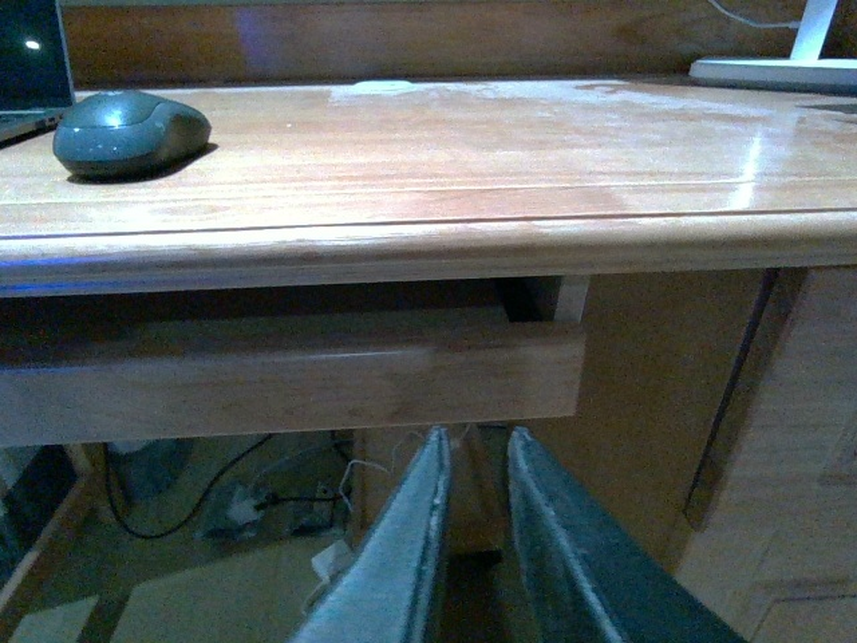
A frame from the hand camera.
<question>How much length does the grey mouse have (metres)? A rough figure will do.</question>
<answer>0.09 metres</answer>
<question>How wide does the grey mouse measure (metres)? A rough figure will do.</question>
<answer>0.05 metres</answer>
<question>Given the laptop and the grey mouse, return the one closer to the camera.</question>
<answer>the grey mouse</answer>
